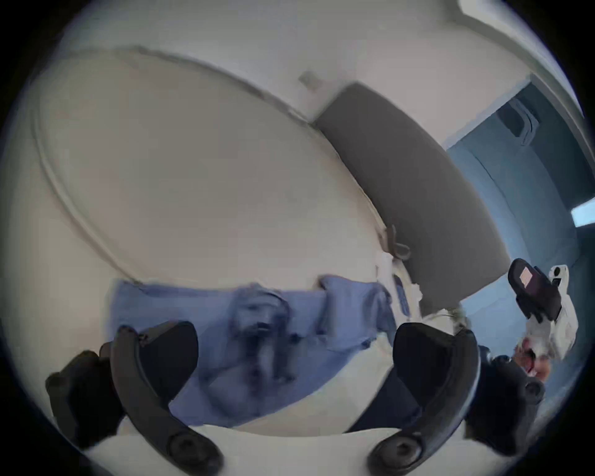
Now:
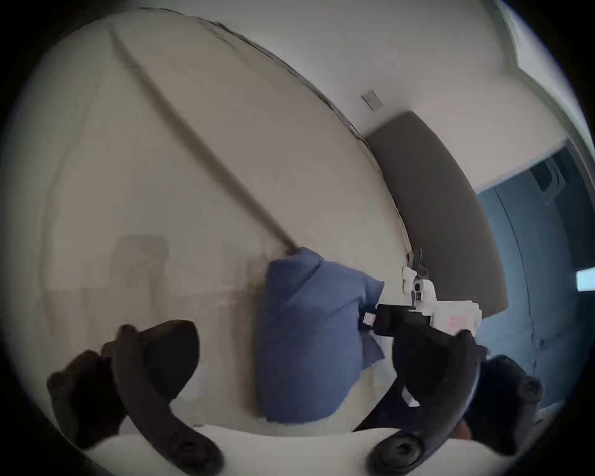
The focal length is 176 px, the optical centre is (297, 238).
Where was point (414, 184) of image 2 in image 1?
[374, 155]
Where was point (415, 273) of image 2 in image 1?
[390, 256]
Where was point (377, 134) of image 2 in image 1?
[325, 115]
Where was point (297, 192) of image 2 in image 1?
[169, 208]
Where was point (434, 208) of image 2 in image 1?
[400, 175]
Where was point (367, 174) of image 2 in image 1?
[311, 157]
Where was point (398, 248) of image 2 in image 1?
[363, 229]
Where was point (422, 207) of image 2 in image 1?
[387, 178]
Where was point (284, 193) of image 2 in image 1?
[150, 215]
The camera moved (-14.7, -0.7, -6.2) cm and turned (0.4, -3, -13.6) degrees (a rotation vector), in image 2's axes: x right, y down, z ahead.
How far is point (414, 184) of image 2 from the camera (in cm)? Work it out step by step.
Same point in image 1: (374, 155)
Lens distortion: too large to triangulate
Estimated depth ≈ 89.6 cm
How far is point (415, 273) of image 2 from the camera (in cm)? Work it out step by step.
Same point in image 1: (390, 256)
Lens distortion: too large to triangulate
Estimated depth ≈ 59.8 cm
